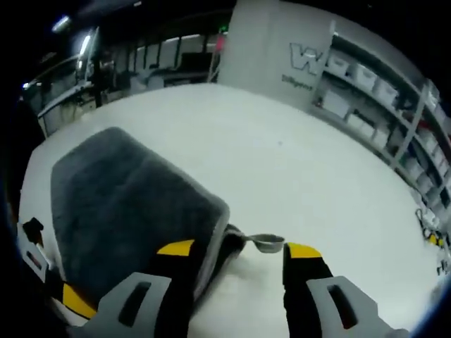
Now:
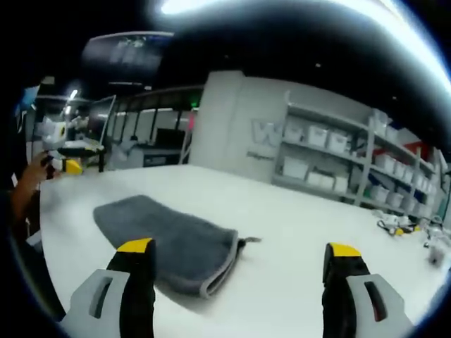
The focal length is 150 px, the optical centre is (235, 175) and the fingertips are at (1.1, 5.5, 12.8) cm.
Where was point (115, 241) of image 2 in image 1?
[57, 214]
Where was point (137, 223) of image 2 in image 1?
[84, 180]
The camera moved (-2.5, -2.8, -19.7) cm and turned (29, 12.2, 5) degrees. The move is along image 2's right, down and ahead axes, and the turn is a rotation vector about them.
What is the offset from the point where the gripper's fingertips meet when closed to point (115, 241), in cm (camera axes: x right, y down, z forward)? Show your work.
In image 1: (57, 214)
Lens distortion: too large to triangulate
Depth by eye ≈ 18.3 cm
Right of the camera ≈ -21.3 cm
Down from the camera ≈ 11.7 cm
Offset = (right, down, depth) − fingertips = (-21.3, 11.7, 18.3) − (1.1, 5.5, 12.8) = (-22.4, 6.2, 5.5) cm
Between the fingers? no
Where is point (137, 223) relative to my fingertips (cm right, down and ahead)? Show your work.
In image 1: (84, 180)
Lens distortion: too large to triangulate
Depth by eye ≈ 24.7 cm
Right of the camera ≈ -20.2 cm
Down from the camera ≈ 9.9 cm
Offset = (right, down, depth) − fingertips = (-20.2, 9.9, 24.7) − (1.1, 5.5, 12.8) = (-21.3, 4.4, 11.9) cm
Between the fingers? no
